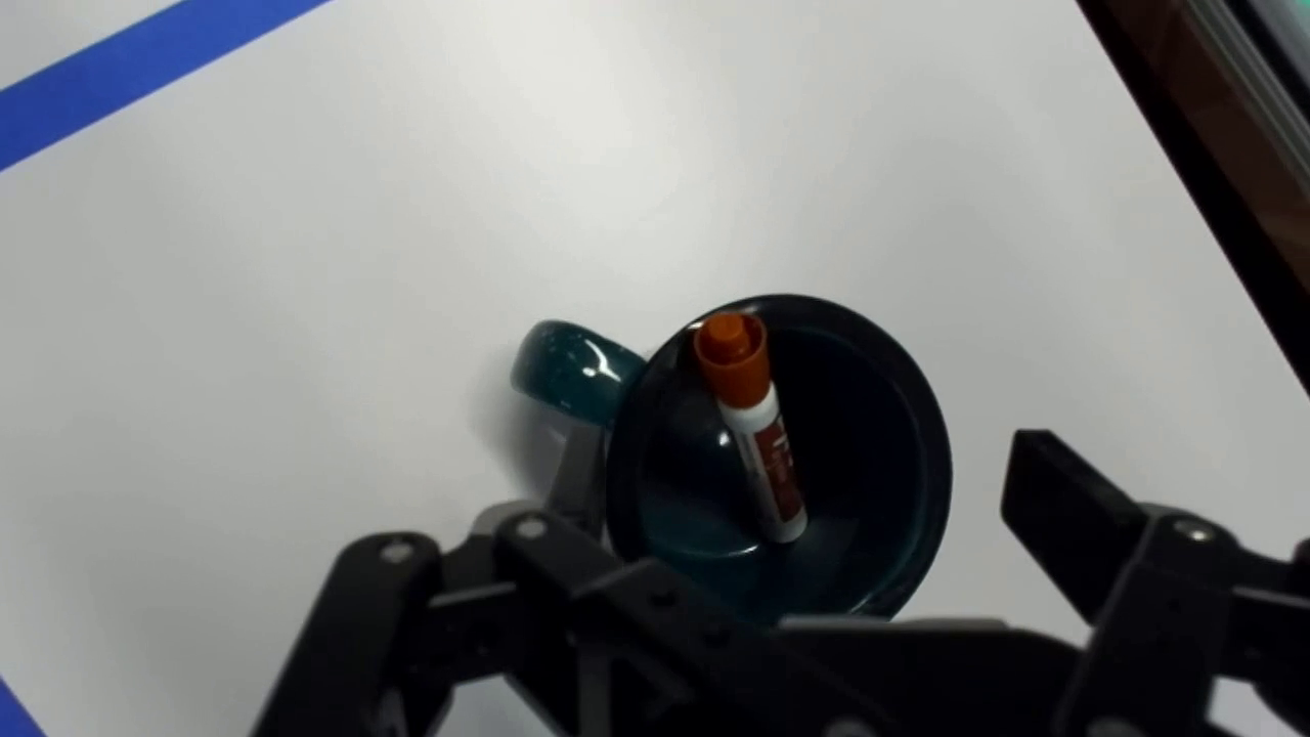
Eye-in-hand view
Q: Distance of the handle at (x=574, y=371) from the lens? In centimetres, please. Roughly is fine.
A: 22
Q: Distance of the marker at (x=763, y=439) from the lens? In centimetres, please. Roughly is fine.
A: 22
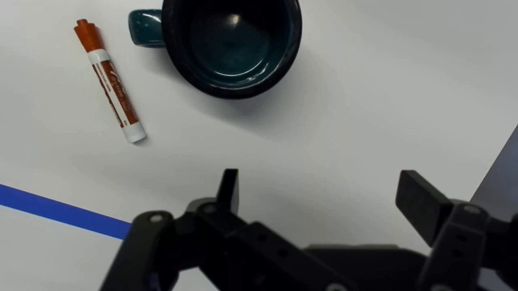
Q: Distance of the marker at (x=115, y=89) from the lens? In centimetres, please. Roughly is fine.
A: 29
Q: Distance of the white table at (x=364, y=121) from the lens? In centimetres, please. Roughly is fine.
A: 34
